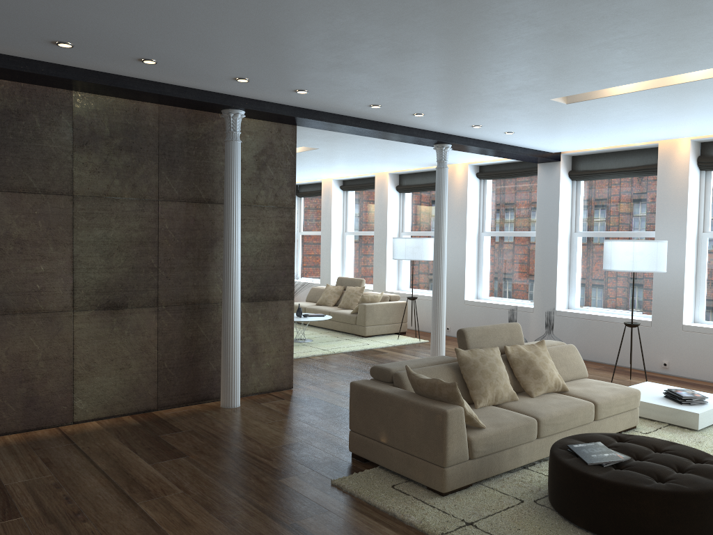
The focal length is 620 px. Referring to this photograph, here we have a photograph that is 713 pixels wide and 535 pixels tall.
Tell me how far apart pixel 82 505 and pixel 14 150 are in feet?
9.63

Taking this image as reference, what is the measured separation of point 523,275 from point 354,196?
4.76 meters

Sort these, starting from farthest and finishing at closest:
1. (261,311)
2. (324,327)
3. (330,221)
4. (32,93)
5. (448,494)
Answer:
(330,221) → (324,327) → (261,311) → (32,93) → (448,494)

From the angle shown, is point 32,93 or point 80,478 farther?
point 32,93

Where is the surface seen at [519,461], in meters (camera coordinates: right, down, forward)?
(1.17, 1.40, 4.44)

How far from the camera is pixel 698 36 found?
3.93 metres

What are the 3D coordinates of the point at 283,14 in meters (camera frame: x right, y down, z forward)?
(-0.43, -1.51, 3.68)

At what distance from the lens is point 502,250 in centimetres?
1042

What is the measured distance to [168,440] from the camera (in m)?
5.05

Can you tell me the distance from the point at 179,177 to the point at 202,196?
0.29 metres

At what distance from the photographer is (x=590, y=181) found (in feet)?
30.2

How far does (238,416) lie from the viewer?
18.9ft

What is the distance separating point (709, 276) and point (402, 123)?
4.44 m

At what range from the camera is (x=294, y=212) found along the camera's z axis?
267 inches

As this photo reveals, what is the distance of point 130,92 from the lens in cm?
531

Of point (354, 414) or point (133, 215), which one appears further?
point (133, 215)

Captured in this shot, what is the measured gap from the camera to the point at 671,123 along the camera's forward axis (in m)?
6.73

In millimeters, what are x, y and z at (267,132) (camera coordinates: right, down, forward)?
(-937, -1422, 6519)

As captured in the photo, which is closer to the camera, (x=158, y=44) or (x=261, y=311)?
(x=158, y=44)

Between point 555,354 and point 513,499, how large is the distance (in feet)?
6.86

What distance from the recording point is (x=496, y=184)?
1055 cm

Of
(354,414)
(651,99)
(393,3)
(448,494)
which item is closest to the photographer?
(393,3)

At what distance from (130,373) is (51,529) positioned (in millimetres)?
2318
